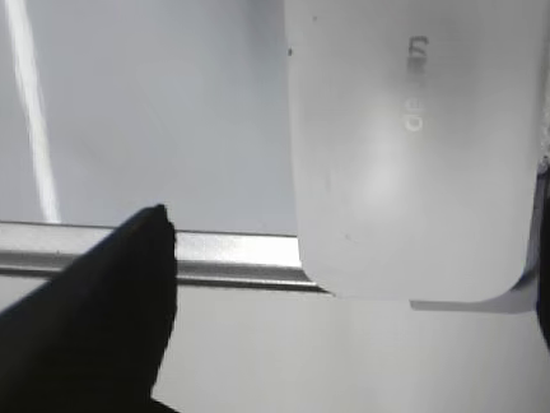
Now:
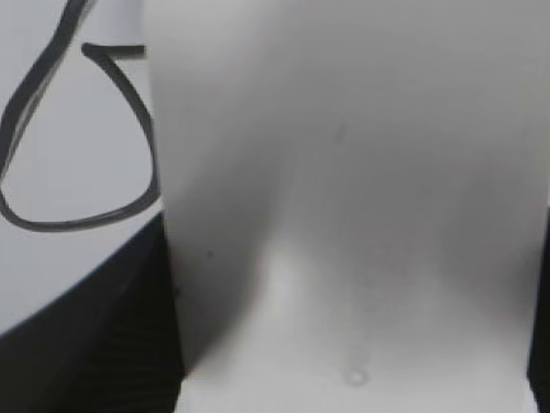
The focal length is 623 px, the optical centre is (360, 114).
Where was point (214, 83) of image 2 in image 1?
out of view
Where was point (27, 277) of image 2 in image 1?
out of view
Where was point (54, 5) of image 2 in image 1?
out of view
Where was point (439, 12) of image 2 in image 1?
out of view
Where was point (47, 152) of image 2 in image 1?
out of view
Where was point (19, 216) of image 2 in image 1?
out of view
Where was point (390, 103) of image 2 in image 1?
out of view
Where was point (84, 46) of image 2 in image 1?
out of view
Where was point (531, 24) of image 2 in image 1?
out of view
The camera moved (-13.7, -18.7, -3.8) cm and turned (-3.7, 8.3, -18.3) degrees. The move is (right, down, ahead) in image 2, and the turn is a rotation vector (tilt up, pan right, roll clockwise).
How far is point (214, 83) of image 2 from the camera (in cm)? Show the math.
In image 1: out of view, so can't triangulate
Depth by eye ≈ 9.4 cm
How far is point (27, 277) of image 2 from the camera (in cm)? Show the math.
In image 1: out of view, so can't triangulate
Depth by eye ≈ 19.4 cm
